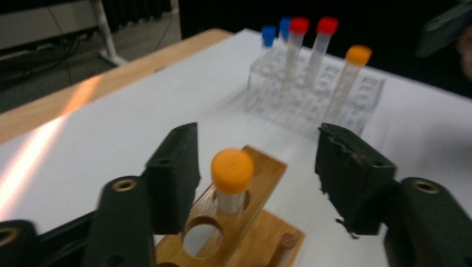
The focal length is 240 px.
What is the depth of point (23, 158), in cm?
26.5
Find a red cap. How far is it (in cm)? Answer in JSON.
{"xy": [328, 22], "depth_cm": 28.6}
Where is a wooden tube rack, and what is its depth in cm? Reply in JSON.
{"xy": [259, 228], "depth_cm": 20.8}
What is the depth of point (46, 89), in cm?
141.8
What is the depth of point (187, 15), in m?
1.429
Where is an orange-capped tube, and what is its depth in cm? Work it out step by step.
Pixel: (232, 162)
Opposite edges: (213, 180), (252, 180)
Size in the image = 252 − 213 = 39 px
True size ≈ 1.9 cm
Distance from the camera = focal length × true size ÷ size in the image = 240 × 1.9 ÷ 39 = 11.7 cm
